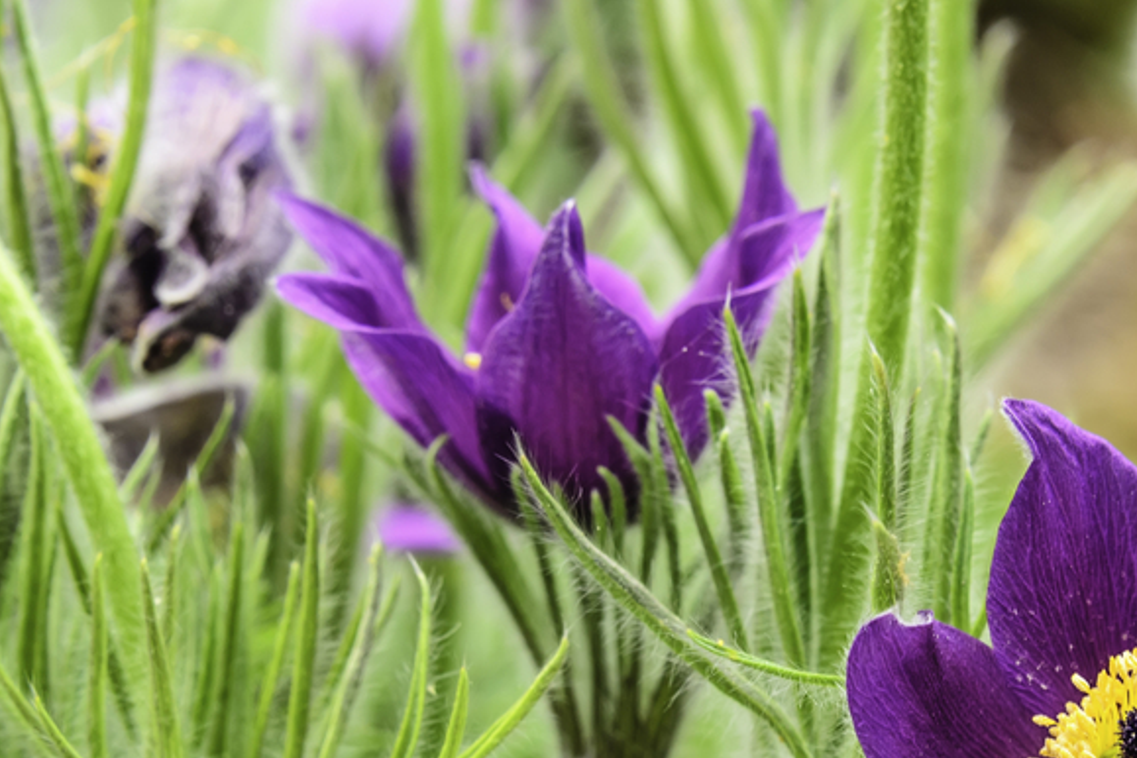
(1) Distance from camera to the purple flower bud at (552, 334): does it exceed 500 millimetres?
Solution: no
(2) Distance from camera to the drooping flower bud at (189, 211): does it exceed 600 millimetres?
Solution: no
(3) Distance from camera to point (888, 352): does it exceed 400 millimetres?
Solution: no
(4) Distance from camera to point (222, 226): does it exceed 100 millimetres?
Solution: yes
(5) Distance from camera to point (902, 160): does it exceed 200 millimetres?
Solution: yes
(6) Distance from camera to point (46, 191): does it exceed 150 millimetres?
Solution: yes
